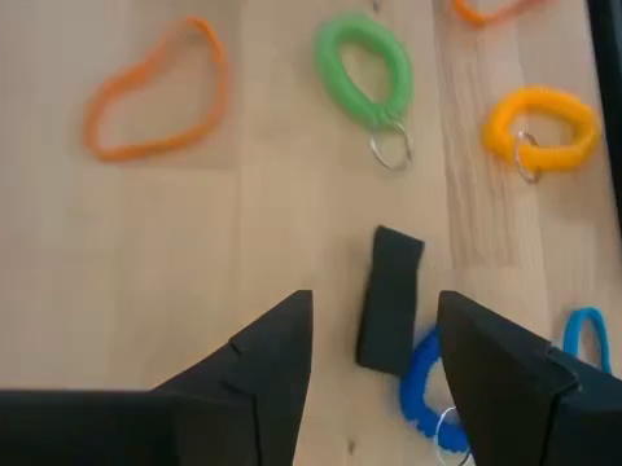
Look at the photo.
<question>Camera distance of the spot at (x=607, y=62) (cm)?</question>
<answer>21.6 cm</answer>
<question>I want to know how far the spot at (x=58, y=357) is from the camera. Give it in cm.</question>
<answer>15.7 cm</answer>
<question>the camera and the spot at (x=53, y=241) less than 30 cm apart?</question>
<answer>Yes</answer>
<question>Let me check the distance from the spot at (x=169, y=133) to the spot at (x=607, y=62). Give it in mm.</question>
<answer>227 mm</answer>
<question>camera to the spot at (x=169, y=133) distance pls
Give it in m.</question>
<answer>0.177 m</answer>
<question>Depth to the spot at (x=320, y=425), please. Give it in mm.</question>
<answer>164 mm</answer>
